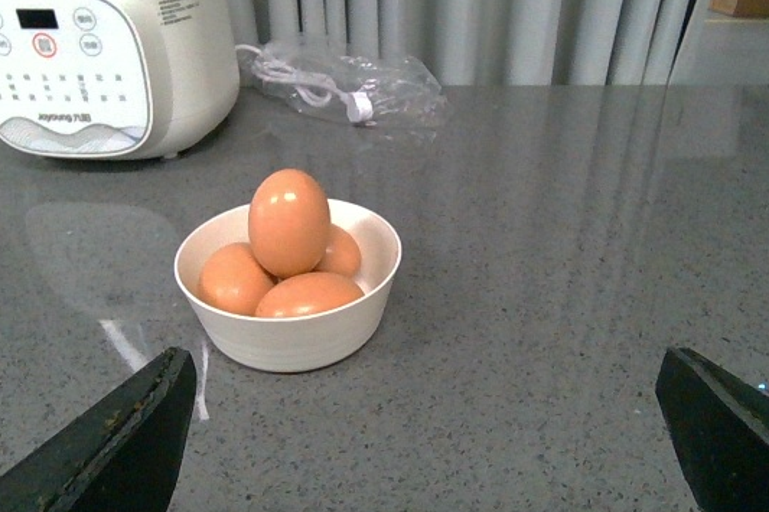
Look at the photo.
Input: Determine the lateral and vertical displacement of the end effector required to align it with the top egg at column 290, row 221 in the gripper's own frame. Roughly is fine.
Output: left 5cm, then down 6cm
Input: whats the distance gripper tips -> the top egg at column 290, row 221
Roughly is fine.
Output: 19cm
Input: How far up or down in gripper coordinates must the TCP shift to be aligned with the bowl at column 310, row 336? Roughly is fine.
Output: down 10cm
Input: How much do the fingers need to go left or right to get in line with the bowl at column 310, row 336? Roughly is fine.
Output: left 3cm
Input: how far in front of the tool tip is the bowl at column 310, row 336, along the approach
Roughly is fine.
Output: 13cm
